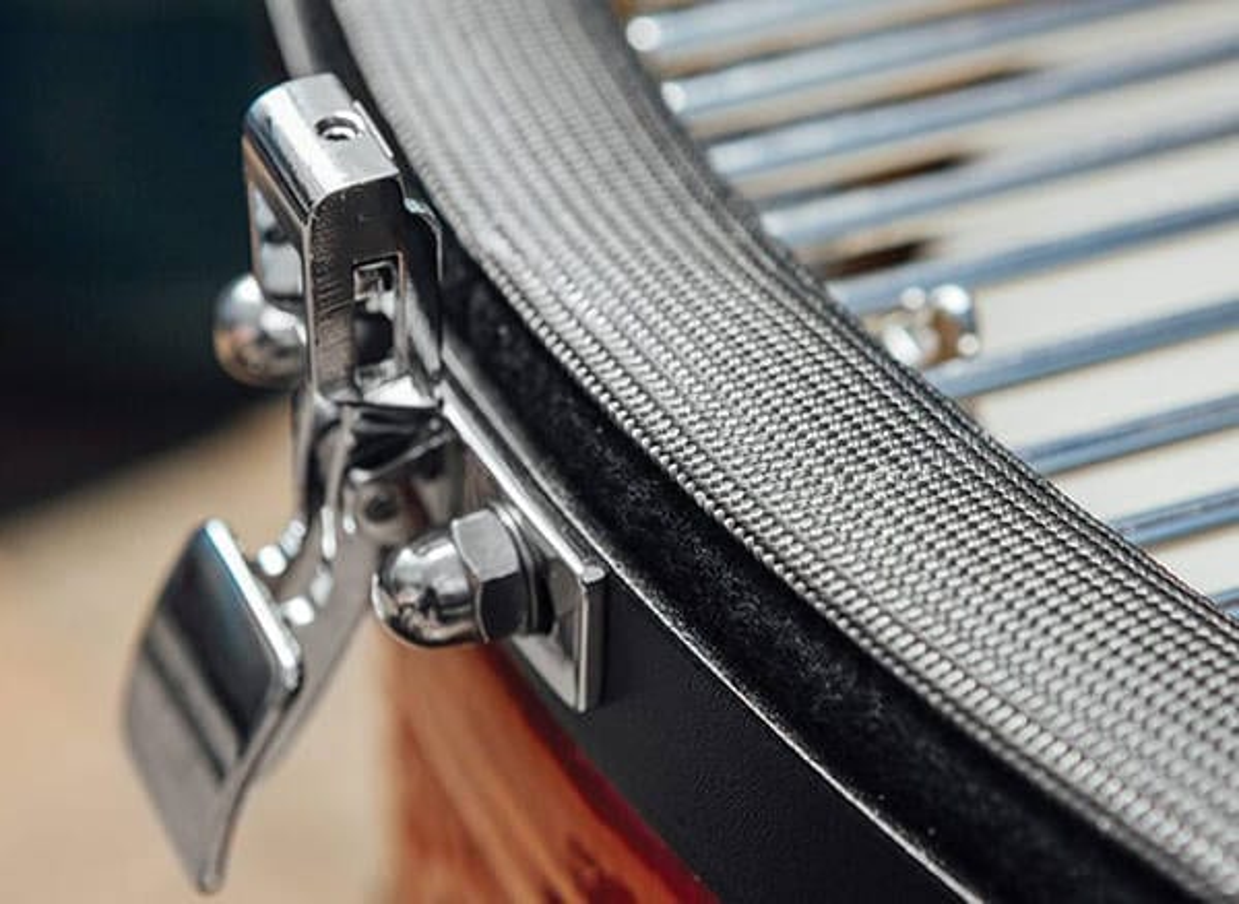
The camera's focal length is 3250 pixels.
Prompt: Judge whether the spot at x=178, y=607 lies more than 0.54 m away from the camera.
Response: no

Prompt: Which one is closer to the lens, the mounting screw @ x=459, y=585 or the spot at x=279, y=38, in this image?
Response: the mounting screw @ x=459, y=585

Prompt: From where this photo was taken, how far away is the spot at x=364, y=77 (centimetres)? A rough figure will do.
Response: roughly 27 cm

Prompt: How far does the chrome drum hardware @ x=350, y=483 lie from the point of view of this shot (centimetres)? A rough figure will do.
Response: roughly 26 cm

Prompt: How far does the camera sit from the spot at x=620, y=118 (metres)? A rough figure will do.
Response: roughly 0.26 m

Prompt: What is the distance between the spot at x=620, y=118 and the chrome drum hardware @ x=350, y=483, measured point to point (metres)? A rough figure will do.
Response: roughly 0.04 m

